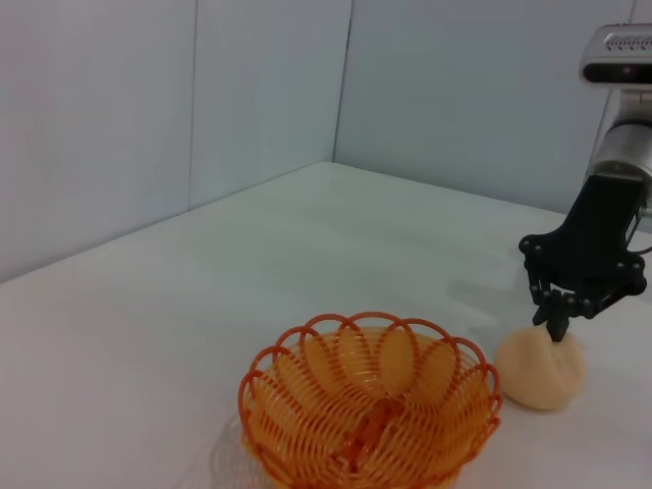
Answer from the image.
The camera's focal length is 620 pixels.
Estimate the distance from the camera to the pastry near (x=539, y=369). In mm, please. Digits only.
427
I want to know how far the surface at (x=431, y=77) is from the camera. In mm, please. Digits only.
916
Please compute the straight-line distance between the surface at (x=97, y=431) and the pastry near (x=539, y=369). In mm, please. Digits only.
286
the depth at the surface at (x=120, y=69), in mm? Digits only.
543
